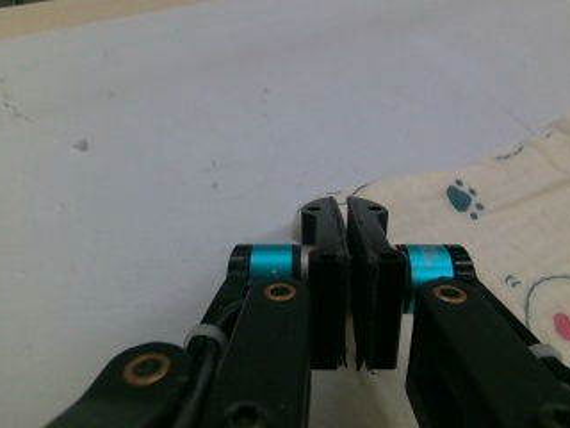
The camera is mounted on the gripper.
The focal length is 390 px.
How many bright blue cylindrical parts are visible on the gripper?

Two

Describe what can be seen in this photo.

A black robotic gripper with its two fingers together reaches in from the bottom of the view. Behind it is a pale, mostly bare surface with a few small dark marks. On the right lies a cream-colored cloth with printed designs.

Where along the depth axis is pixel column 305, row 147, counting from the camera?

17.3cm

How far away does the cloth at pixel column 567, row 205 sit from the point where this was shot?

16.2cm

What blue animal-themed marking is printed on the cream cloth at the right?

A paw print

